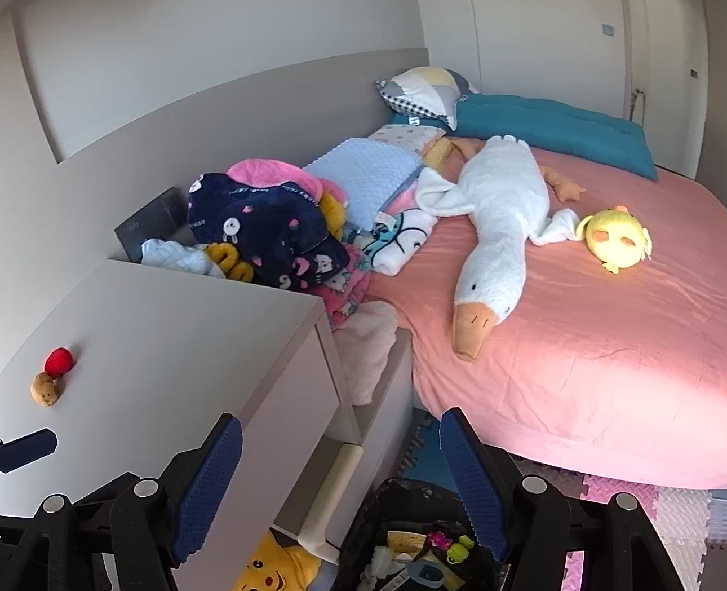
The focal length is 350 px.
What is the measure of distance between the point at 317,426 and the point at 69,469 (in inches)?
11.61

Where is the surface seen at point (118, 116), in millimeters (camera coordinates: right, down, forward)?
(-461, -365, 480)

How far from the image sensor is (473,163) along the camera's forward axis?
93.1cm

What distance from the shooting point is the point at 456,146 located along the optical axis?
4.650 ft

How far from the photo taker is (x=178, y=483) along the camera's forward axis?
0.069 m

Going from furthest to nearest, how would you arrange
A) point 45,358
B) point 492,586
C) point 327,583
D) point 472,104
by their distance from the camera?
1. point 472,104
2. point 327,583
3. point 492,586
4. point 45,358

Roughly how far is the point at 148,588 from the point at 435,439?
3.380ft

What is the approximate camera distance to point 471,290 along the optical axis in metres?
0.638

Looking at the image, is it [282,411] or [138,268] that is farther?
[138,268]

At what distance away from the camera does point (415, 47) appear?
6.257ft

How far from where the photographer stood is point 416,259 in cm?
81.9

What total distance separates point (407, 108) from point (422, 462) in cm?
151.9

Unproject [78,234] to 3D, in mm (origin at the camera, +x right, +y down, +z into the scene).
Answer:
(-511, -128, 465)

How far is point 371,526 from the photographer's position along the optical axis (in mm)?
667

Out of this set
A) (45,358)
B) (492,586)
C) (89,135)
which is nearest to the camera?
(45,358)

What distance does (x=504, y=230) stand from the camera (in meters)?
0.737

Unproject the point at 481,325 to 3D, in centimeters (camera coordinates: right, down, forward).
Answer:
(22.3, 5.2, 62.5)

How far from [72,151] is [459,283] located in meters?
0.793

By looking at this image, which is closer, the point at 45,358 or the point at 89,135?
the point at 45,358

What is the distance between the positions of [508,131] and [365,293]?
124.6cm

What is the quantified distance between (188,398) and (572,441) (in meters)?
0.851

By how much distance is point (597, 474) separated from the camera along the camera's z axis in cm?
72.6

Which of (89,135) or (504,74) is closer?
(89,135)
